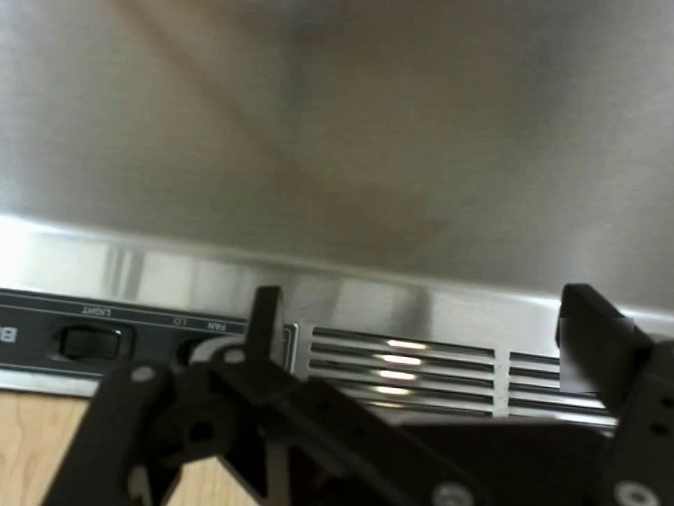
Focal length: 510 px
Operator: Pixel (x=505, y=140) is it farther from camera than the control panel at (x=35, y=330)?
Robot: no
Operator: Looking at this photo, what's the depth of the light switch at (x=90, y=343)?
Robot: That's 196mm.
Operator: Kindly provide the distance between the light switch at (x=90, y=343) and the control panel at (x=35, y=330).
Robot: Around 21mm.
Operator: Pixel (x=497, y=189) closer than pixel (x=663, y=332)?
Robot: yes
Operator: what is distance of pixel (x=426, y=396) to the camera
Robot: Roughly 220mm from the viewpoint.
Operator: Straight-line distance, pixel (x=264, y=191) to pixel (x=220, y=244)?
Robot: roughly 44mm
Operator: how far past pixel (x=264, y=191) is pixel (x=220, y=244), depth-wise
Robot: Depth difference is 33mm.
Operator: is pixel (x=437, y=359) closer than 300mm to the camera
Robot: yes
